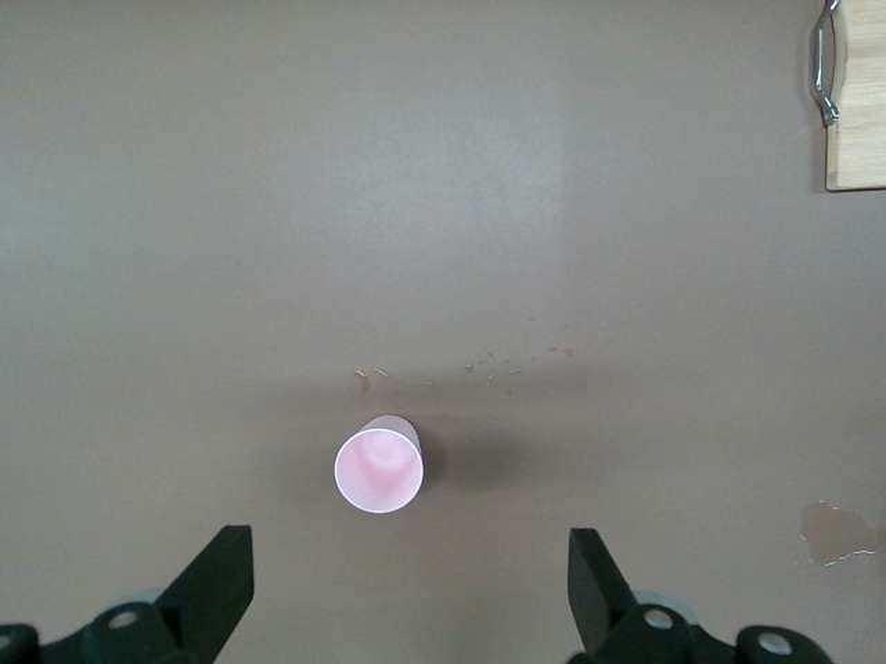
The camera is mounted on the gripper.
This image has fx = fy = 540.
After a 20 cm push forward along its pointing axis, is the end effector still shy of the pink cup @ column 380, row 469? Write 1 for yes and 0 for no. 1
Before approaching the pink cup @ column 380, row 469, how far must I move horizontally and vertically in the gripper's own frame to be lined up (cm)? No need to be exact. Go 6 cm left and 10 cm down.
